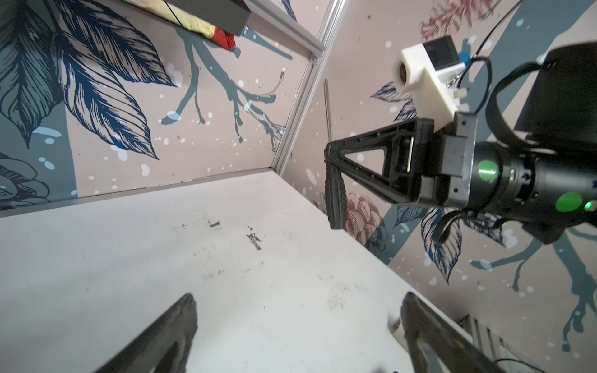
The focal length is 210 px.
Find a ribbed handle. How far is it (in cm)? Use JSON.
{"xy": [335, 197], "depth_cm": 19.3}
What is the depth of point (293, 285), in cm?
41.4
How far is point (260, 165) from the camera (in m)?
0.786
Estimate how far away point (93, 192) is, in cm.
41.9
